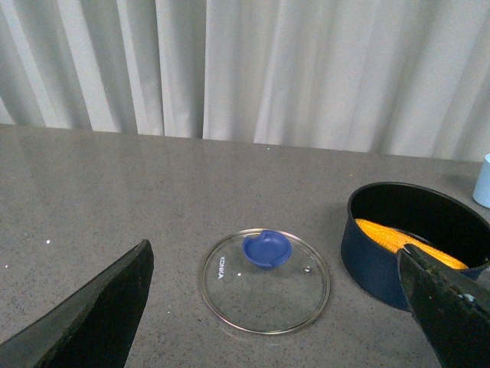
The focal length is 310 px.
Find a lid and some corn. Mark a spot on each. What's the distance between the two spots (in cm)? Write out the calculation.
Lid: at (264, 281), depth ≈ 39.3 cm
Corn: at (387, 237), depth ≈ 38.1 cm
Offset across the image ≈ 16.4 cm
Depth offset = 39.3 - 38.1 = 1.2 cm
Total distance = √(offset across the image² + depth offset²) = √(16.4² + 1.2²) = 16.4 cm
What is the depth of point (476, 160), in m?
0.711
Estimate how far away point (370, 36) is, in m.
0.592
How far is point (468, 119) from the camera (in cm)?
67.6
